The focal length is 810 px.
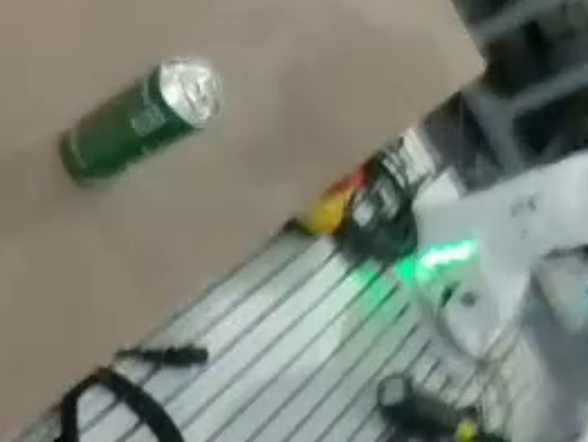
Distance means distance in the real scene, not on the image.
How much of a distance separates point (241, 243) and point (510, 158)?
253.4cm

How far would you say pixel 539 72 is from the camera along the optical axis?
3.00m

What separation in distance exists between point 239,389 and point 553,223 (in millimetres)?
440

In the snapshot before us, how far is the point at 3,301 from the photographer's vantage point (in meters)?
0.52

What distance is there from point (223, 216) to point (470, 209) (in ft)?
1.54

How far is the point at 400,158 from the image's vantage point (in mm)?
1116

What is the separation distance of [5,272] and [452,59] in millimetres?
727

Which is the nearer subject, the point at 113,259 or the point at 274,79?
the point at 113,259

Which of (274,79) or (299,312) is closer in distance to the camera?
(274,79)

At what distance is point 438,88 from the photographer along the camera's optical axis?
1.02 m

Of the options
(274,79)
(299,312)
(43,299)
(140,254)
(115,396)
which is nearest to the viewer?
(43,299)

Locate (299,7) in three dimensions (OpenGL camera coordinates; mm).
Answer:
(9, 232, -869)

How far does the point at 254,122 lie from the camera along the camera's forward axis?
75.7cm

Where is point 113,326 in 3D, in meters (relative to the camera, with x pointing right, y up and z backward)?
(-0.131, -0.076, -0.578)

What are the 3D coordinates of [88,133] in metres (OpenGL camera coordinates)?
(-0.144, 0.063, -0.560)

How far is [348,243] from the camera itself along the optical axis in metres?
1.01

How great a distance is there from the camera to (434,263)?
1060 millimetres

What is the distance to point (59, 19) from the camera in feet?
2.07

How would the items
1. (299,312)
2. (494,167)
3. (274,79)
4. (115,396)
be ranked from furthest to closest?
(494,167) → (299,312) → (274,79) → (115,396)

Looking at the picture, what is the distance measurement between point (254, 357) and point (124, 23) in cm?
37.3

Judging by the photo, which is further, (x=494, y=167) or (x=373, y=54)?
(x=494, y=167)

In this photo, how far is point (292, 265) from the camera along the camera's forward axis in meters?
0.94

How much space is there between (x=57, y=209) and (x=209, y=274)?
0.14 m
